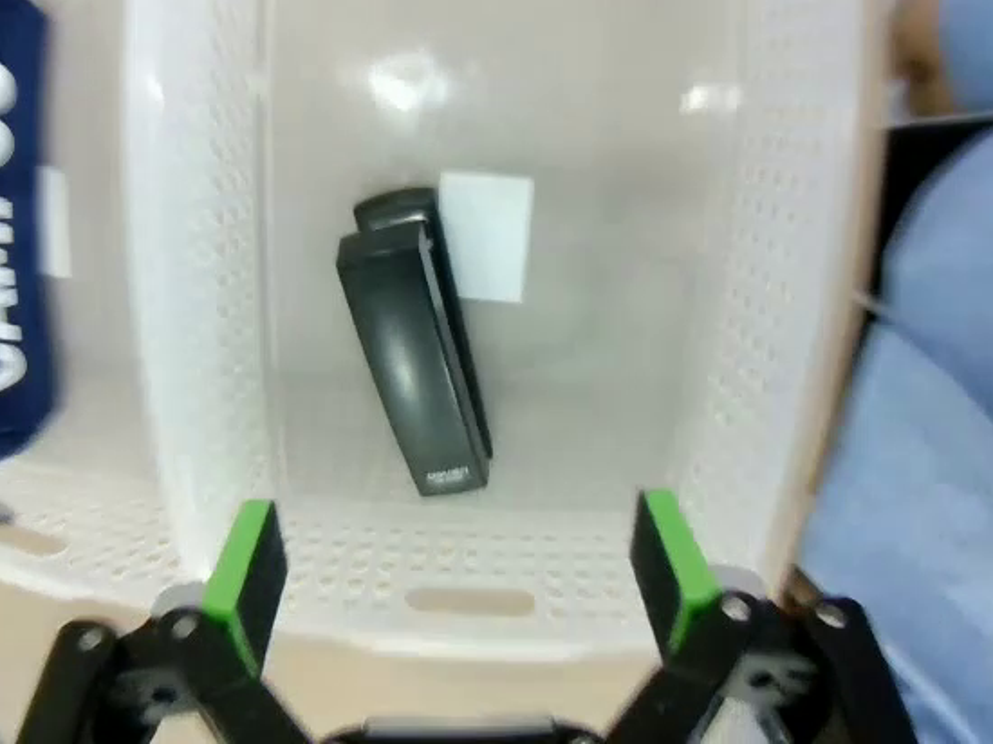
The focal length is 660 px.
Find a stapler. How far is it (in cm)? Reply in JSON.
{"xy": [416, 365], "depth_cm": 22.0}
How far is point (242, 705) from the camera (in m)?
0.08
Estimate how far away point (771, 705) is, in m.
0.09
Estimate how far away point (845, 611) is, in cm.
8.5
